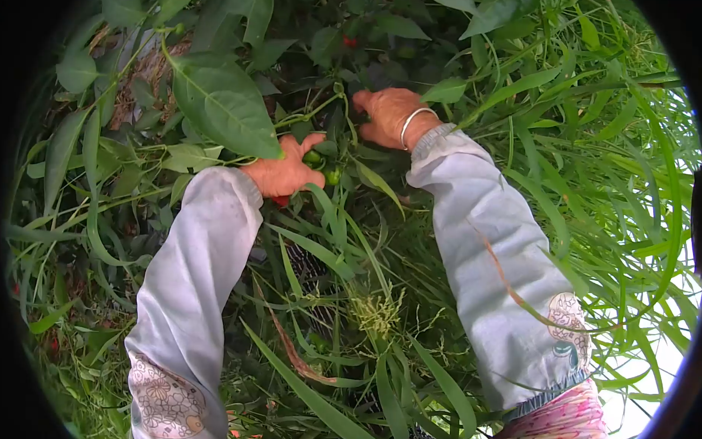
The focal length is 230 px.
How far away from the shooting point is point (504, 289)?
150 mm

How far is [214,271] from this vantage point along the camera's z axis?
183 millimetres

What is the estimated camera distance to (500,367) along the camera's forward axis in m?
0.122

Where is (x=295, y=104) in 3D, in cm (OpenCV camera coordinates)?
(-9.9, -20.4, 36.6)

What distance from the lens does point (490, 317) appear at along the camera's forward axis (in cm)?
14.8

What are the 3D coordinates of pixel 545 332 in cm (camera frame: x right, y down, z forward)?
(15.5, 9.0, 11.9)

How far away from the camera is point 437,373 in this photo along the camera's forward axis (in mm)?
121

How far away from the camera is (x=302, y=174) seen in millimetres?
250

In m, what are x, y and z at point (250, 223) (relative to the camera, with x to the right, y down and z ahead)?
(-0.093, 0.004, 0.201)

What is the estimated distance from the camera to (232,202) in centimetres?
19.9

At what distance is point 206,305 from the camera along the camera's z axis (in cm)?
16.1

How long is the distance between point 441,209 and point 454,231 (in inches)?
1.04

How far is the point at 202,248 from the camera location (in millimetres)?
169
